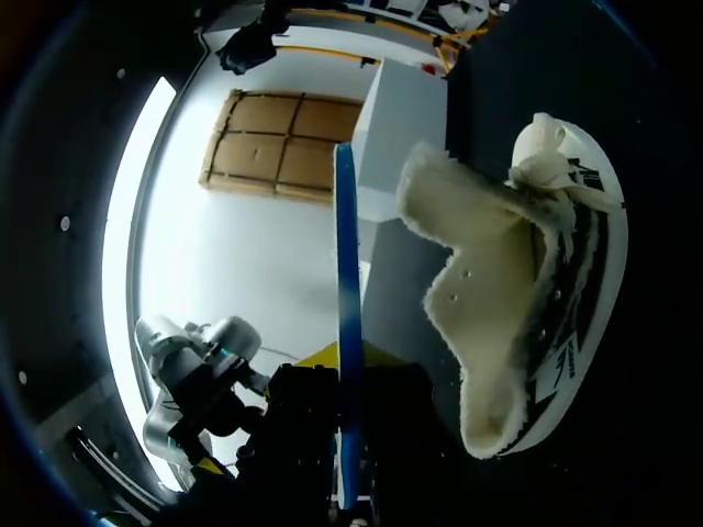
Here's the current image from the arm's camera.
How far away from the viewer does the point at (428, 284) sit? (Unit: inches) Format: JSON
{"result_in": 14.0}

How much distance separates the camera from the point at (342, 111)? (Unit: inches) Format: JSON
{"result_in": 54.2}

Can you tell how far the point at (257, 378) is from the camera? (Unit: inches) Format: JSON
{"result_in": 8.7}

